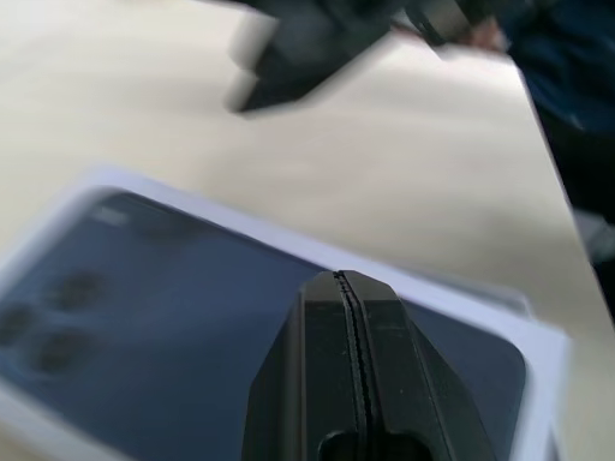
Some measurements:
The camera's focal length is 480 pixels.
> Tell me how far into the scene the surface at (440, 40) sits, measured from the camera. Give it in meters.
Depth: 0.148 m.
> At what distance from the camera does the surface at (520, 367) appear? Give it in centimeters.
Roughly 12.5 cm.
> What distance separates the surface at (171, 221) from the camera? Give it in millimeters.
163 mm or so.
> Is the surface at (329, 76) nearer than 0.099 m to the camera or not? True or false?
False
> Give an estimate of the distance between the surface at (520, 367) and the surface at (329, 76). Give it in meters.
I get 0.104 m.
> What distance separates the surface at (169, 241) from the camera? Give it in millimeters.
156 mm or so.
